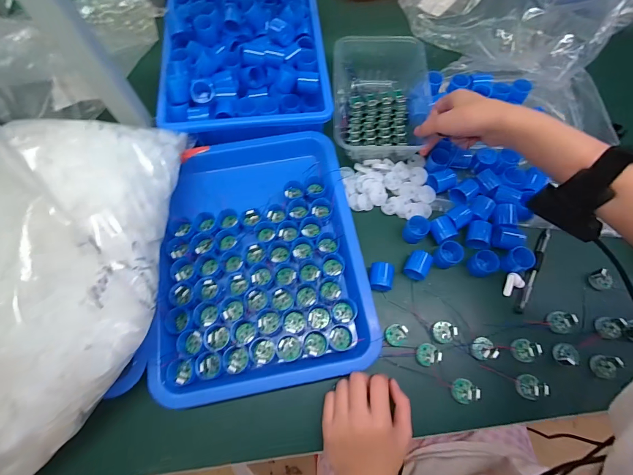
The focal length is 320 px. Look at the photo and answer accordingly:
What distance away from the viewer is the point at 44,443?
28.4cm

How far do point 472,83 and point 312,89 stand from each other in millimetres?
260

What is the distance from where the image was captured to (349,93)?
1.718 feet

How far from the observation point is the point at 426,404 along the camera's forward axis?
0.415 metres

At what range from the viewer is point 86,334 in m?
0.282

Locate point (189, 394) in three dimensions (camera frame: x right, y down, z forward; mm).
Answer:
(-139, 171, 343)

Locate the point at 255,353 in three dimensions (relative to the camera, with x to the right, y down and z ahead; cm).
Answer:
(-7.2, 13.6, 37.0)

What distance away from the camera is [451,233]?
0.419 m

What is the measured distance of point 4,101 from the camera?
45.4 cm

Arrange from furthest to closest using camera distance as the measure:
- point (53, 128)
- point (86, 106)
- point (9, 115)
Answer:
1. point (86, 106)
2. point (9, 115)
3. point (53, 128)

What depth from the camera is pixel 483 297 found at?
0.419 metres

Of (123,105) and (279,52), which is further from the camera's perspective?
(279,52)

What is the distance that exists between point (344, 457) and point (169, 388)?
198 mm

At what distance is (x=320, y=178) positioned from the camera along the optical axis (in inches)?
17.56

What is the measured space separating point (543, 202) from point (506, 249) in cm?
8.4

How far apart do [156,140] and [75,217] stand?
0.504 ft

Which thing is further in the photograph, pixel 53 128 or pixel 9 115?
pixel 9 115

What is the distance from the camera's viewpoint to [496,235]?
421 millimetres

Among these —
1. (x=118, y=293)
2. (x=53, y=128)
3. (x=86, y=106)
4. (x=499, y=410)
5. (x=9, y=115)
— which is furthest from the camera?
(x=86, y=106)

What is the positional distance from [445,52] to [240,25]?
360 mm

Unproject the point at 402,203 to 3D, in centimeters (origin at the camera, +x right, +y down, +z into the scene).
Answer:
(12.0, -4.7, 44.0)

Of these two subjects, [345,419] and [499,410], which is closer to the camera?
[345,419]

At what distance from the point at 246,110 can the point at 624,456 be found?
52.9 cm
